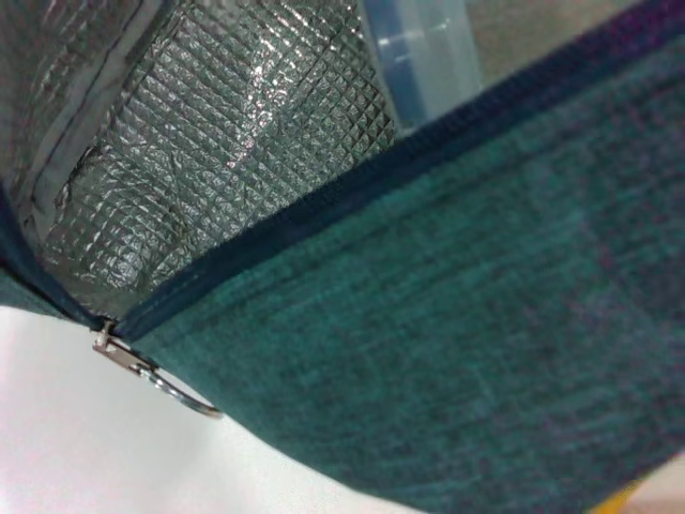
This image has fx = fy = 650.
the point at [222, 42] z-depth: 9 inches
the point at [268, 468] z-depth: 9 inches
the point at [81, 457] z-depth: 10 inches
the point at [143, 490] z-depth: 10 inches
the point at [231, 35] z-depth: 9 inches
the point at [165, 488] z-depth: 10 inches
